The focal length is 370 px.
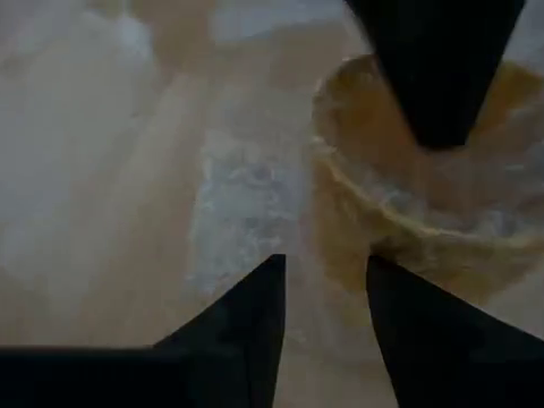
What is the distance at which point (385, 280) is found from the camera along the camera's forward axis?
8.7cm

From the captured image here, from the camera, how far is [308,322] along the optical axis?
0.178 m

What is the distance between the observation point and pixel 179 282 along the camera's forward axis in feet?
0.629

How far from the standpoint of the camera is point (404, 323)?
3.03 inches

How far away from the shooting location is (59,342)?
175 mm

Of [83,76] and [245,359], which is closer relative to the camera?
[245,359]

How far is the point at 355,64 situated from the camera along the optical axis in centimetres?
12.3

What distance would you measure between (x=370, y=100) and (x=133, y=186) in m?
0.163

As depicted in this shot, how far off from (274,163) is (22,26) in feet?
1.005

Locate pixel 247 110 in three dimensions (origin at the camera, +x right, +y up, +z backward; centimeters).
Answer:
(-1.8, 6.9, -27.4)

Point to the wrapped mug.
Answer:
[447, 215]

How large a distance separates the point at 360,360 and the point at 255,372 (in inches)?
4.67

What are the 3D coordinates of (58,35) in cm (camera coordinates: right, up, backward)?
(-19.8, 15.7, -35.0)

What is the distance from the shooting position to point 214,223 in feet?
0.703

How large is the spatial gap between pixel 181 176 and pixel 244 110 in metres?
0.074

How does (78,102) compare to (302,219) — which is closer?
(302,219)

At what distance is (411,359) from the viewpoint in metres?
0.074

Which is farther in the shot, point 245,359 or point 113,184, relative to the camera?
point 113,184
